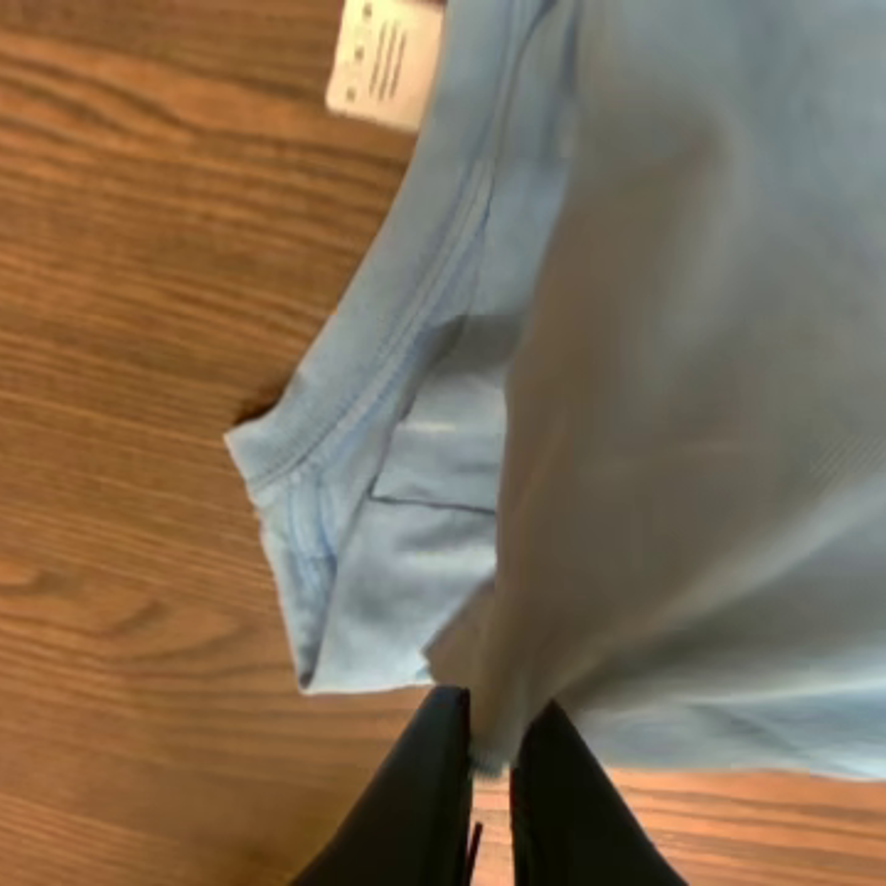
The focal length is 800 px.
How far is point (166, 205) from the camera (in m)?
0.200
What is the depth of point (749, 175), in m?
0.172
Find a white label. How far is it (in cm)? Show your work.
Pixel: (387, 45)
Edges: (338, 49), (434, 70)
Size in the image = √((434 - 338)² + (70 - 49)²) = 98 px
True size ≈ 2.2 cm
Distance from the camera = focal length × true size / size in the image = 800 × 2.2 / 98 = 18.0 cm
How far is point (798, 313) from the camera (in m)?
0.181
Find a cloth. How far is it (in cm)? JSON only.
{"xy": [852, 242], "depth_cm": 17.6}
